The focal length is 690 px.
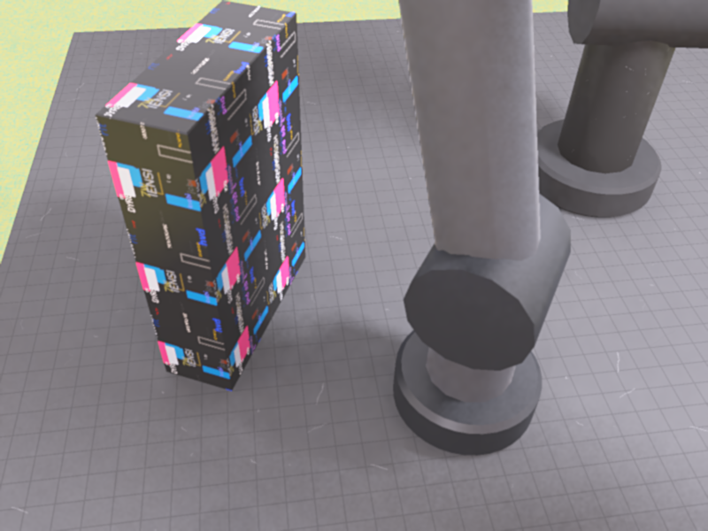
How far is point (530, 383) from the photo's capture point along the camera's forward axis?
47.2 cm

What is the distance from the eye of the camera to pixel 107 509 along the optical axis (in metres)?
0.438

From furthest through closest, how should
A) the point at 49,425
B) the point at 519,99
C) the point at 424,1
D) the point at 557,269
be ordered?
the point at 49,425, the point at 557,269, the point at 519,99, the point at 424,1

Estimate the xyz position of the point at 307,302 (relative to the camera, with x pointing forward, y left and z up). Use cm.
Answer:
(56.8, 3.8, -3.0)

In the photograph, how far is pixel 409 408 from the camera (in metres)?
0.467

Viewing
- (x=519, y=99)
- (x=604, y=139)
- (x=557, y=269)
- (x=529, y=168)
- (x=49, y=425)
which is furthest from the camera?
(x=604, y=139)

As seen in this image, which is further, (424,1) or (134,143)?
(134,143)

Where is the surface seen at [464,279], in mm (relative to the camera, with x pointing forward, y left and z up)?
(370, -59, -7)

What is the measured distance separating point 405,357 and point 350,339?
0.069 meters

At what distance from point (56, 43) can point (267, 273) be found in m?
2.154

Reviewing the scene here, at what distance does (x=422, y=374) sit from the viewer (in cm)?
47.5

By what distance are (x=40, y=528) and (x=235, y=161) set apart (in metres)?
0.258

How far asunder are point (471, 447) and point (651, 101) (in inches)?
13.83

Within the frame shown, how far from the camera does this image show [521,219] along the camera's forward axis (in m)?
0.363

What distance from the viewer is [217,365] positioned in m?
0.486

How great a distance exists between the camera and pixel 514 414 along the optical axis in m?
0.454

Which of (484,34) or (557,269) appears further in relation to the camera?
(557,269)

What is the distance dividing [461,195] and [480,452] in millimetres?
200

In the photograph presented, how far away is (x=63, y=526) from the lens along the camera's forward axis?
0.429 metres

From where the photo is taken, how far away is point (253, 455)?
467 millimetres

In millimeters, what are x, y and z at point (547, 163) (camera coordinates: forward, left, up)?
(655, -184, 97)

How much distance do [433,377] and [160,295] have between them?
18.9 cm

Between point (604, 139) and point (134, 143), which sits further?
point (604, 139)
